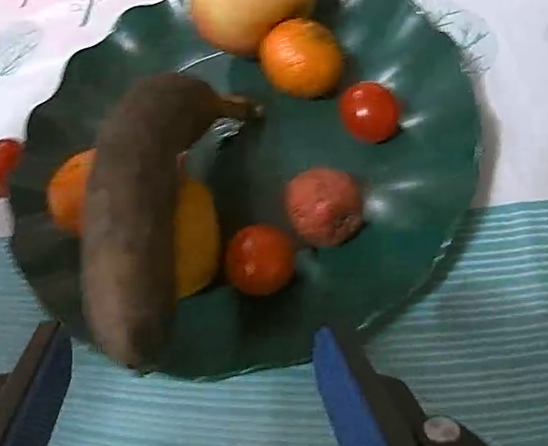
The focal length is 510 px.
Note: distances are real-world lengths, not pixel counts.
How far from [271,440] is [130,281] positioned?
0.09m

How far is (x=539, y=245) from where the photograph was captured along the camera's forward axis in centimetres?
19.8

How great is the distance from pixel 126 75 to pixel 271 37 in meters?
0.11

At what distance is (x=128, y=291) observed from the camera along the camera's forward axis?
0.14m

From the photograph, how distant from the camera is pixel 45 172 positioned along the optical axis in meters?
0.26

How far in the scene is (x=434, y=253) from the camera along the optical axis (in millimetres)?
182

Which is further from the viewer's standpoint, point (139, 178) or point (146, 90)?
point (146, 90)

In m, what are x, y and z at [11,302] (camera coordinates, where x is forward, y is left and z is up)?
(0.245, 0.141, -0.045)

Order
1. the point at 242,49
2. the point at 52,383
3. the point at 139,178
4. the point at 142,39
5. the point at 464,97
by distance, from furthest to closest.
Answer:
the point at 142,39 → the point at 242,49 → the point at 464,97 → the point at 139,178 → the point at 52,383

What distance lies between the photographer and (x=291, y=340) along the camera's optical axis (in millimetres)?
187

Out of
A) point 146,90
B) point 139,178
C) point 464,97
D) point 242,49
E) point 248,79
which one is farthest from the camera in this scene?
point 248,79

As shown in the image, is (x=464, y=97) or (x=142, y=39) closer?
(x=464, y=97)

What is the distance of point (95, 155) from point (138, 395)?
10.8cm

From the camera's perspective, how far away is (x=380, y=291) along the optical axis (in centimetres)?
18.6

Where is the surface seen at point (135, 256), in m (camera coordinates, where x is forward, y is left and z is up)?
(0.148, 0.042, -0.010)

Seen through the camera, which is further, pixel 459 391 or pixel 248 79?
pixel 248 79

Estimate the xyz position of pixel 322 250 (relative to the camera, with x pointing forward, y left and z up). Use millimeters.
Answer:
(213, -21, -12)

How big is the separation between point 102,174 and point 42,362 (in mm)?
87

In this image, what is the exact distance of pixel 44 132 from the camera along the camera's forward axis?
0.27m

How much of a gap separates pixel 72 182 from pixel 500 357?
7.97 inches

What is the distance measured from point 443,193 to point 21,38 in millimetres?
360

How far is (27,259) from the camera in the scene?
223 mm

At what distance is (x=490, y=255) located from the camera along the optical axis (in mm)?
202
